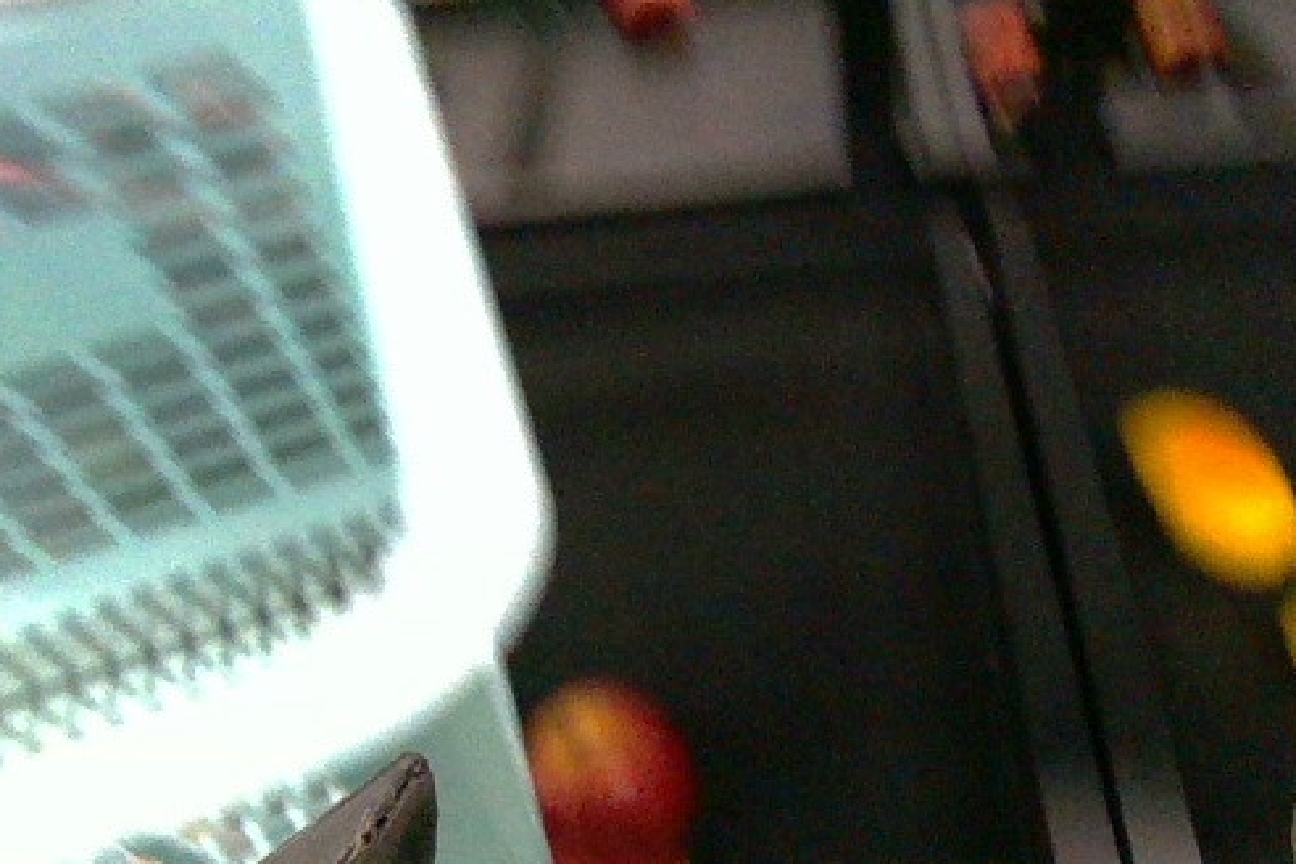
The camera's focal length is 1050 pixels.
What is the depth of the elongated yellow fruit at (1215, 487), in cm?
56.5
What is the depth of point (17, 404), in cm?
34.0
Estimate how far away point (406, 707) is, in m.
0.149
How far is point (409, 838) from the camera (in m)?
0.092
